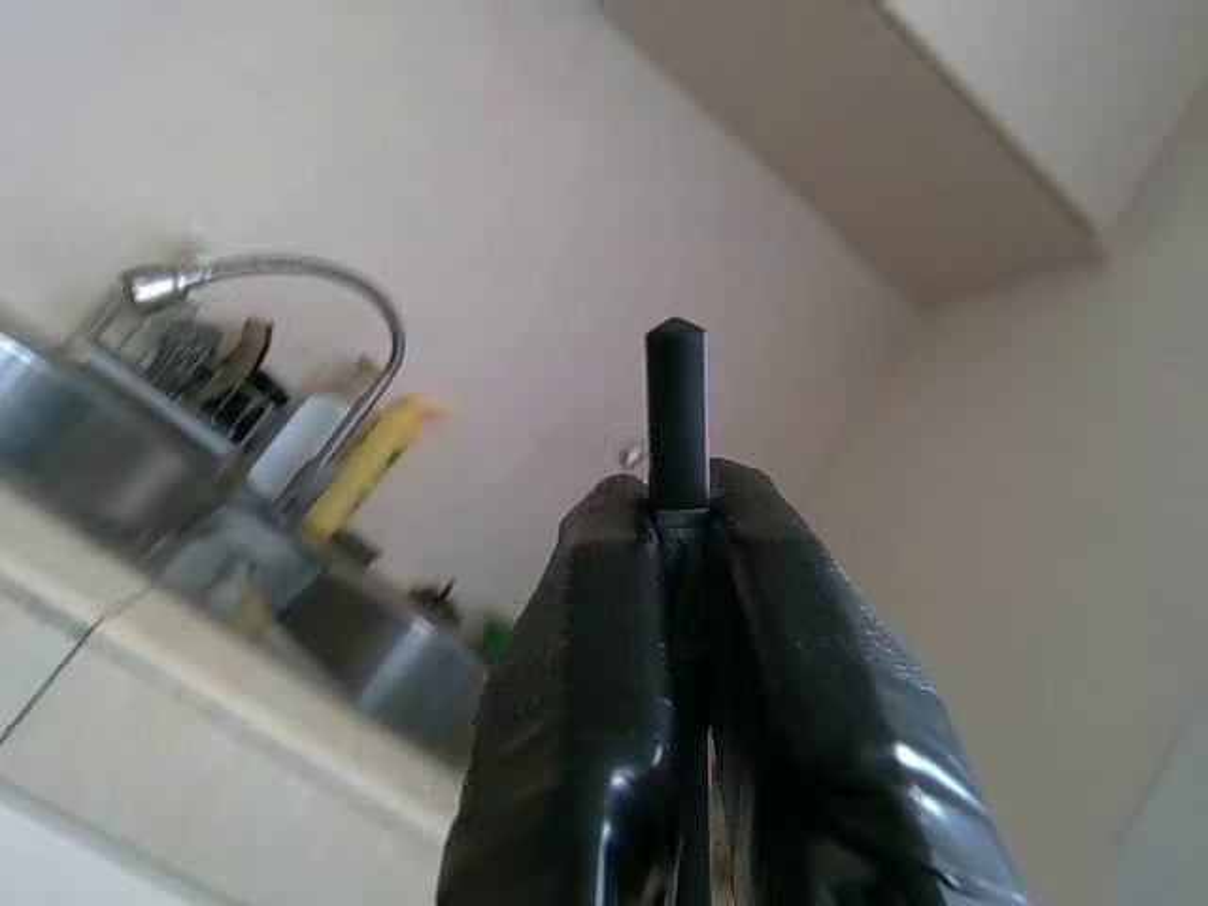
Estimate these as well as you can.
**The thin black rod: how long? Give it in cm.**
It's 2.1 centimeters long.

